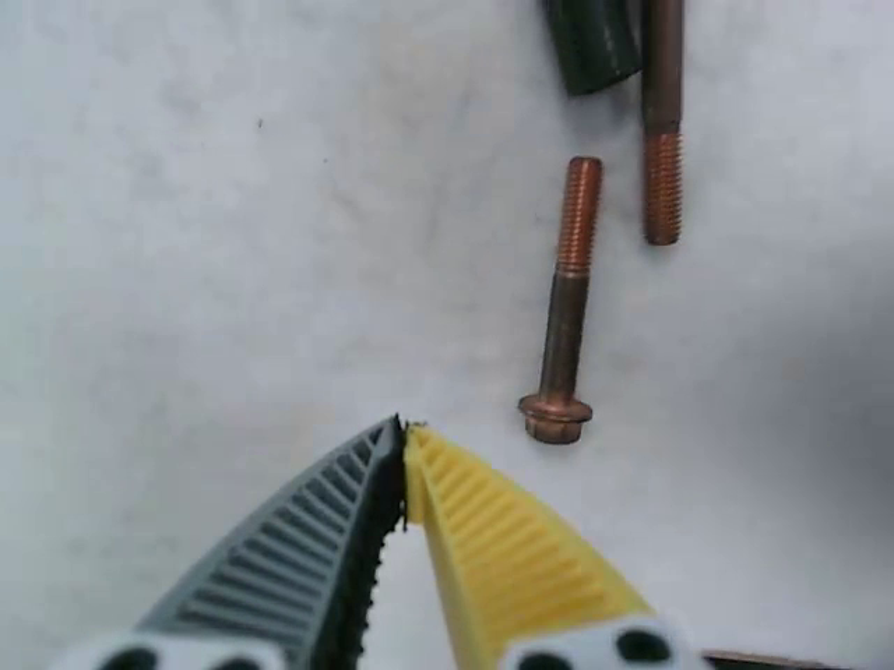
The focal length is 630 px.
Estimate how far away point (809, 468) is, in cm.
18.0
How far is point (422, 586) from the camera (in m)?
0.203
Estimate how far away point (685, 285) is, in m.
0.174
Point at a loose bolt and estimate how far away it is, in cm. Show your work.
Location: (563, 300)
Edges: (553, 443), (566, 172)
Apparent size = √((566 - 553)² + (443 - 172)²) = 271 px
True size ≈ 7.4 cm
Distance = focal length · true size / apparent size = 630 · 7.4 / 271 = 17.2 cm
